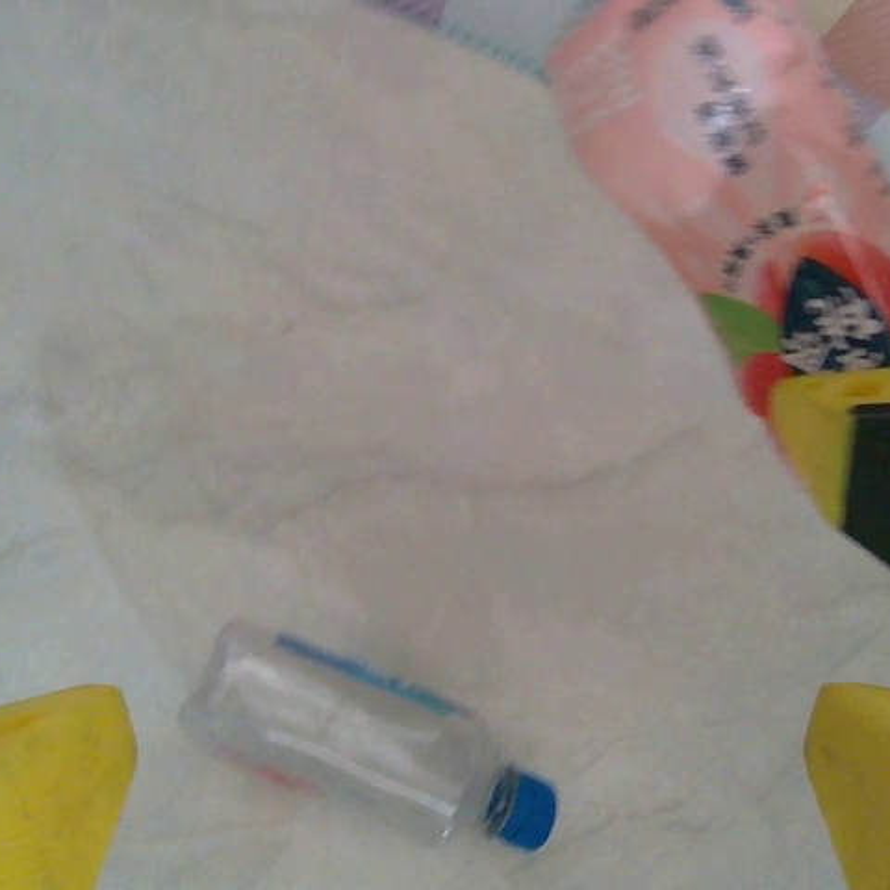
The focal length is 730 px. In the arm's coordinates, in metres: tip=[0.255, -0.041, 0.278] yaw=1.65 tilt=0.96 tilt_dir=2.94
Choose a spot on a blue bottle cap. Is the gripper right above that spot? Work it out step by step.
Blue bottle cap: at (525, 798)
Spot straight below the gripper: (247, 775)
Offset right in the picture ≈ 0.113 m
Offset up in the picture ≈ -0.010 m
Picture right, in the arm's axes = (cos(yaw), sin(yaw)) = (cos(1.65), sin(1.65)) = (-0.079, 0.997)
Picture up, in the arm's axes = (-sin(yaw), cos(yaw)) = (-0.997, -0.079)
Move = offset right * picture right + offset up * picture up = 0.113 * (-0.079, 0.997) + (-0.010) * (-0.997, -0.079) = (0.001, 0.113) m
Target = tip + move = (0.255, -0.041) + (0.001, 0.113) = (0.256, 0.072) m
Length of the move = sqrt(0.001^2 + 0.113^2) = 0.113 m
Lined up (within 0.02 m)? 0.113 >= 0.02, so no
